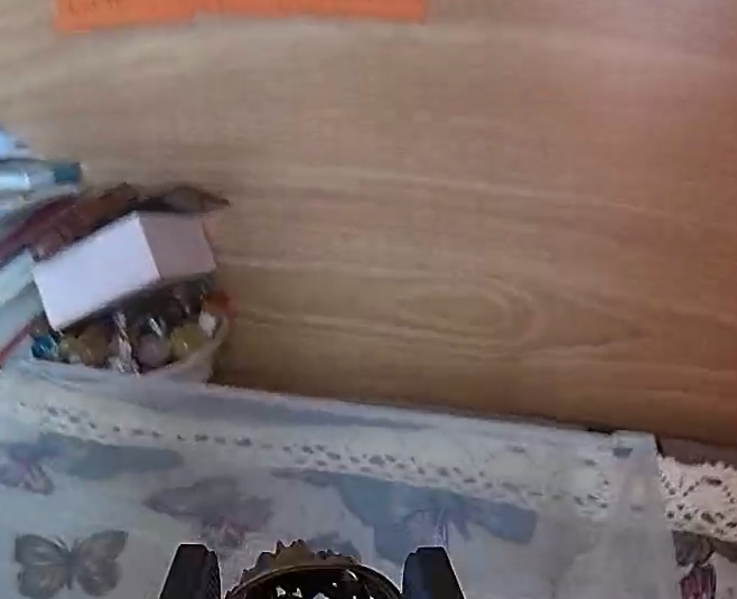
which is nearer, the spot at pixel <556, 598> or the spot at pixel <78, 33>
the spot at pixel <556, 598>
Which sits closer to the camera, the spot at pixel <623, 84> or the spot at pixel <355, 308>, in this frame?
the spot at pixel <623, 84>
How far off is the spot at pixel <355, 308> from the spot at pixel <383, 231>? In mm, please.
about 48 millimetres
